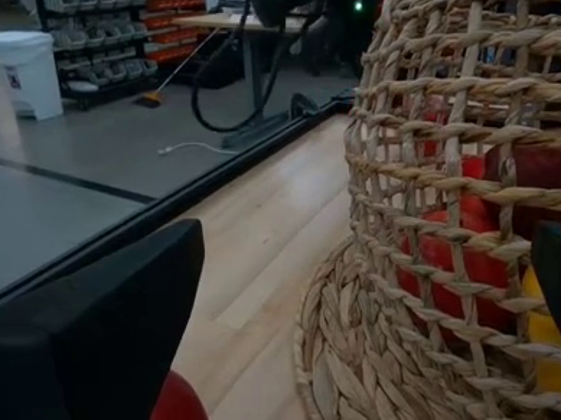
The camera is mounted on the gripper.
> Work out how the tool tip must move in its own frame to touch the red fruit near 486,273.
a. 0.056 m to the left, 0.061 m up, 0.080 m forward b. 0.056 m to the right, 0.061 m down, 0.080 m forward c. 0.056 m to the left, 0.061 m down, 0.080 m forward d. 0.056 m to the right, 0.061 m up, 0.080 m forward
b. 0.056 m to the right, 0.061 m down, 0.080 m forward
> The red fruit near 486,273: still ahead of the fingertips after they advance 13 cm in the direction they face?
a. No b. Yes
a. No
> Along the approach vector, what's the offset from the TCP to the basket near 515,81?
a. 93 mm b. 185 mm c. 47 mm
a. 93 mm
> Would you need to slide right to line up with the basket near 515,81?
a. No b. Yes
b. Yes
